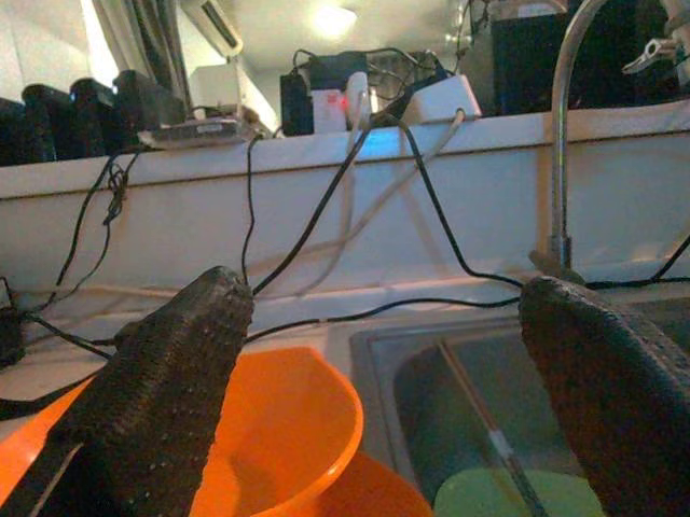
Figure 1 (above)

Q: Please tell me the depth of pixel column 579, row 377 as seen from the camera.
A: Maybe 7.8 centimetres.
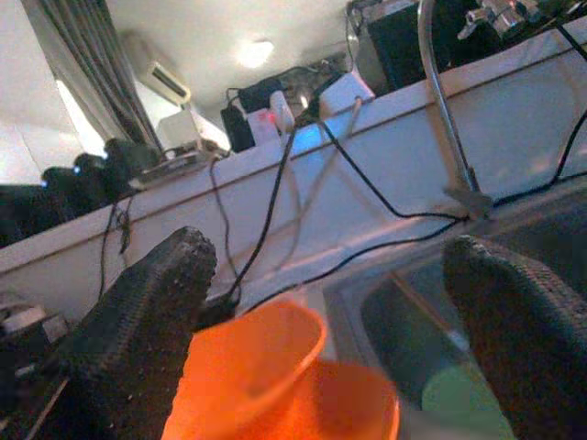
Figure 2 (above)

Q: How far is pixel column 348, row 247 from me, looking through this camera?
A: Depth: 62.2 centimetres.
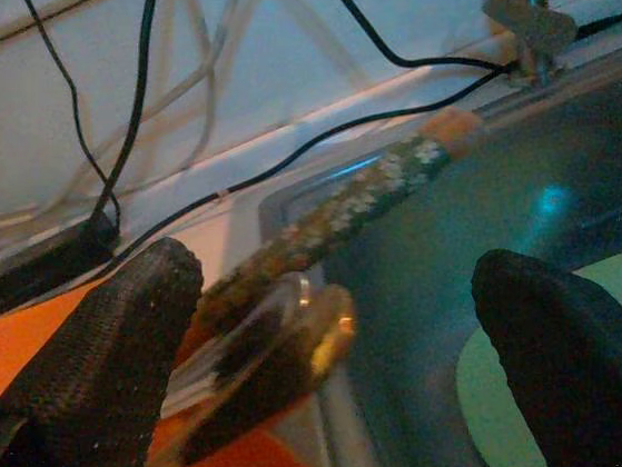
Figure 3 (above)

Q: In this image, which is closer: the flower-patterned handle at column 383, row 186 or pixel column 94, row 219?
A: The closer one is the flower-patterned handle at column 383, row 186.
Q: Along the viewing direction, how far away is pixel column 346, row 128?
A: 43.0 centimetres or so.
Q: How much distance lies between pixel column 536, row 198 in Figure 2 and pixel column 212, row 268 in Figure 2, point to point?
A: About 62.8 centimetres.
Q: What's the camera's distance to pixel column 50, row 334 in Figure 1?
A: It's about 56.0 centimetres away.
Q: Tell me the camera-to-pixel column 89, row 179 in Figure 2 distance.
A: Looks like 66.4 centimetres.
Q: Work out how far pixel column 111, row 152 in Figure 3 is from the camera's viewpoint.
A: Depth: 40.1 centimetres.
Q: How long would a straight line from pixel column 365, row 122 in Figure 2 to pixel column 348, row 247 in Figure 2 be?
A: Close to 20.6 centimetres.
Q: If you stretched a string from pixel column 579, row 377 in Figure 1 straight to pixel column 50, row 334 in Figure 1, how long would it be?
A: Roughly 65.0 centimetres in a straight line.
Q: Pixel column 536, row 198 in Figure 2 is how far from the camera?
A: The camera is 58.1 centimetres from pixel column 536, row 198 in Figure 2.
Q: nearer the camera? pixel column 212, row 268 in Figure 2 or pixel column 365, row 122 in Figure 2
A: Looks like pixel column 212, row 268 in Figure 2.
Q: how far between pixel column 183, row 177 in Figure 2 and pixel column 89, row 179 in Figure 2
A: My estimate is 20.9 centimetres.
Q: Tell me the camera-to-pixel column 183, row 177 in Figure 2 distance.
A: That's 58.7 centimetres.
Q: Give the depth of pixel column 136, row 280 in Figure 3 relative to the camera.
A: Approximately 8.0 centimetres.
